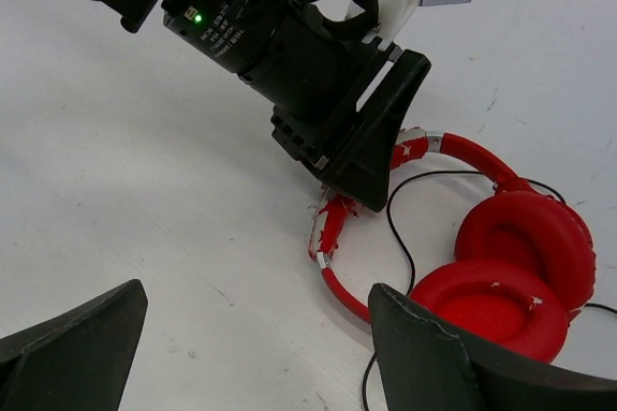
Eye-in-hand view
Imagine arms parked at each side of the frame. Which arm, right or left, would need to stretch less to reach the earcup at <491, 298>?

right

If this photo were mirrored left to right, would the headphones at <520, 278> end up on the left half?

yes

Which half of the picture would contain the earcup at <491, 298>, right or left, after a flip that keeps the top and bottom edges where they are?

left

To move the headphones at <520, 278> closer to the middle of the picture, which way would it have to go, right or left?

left

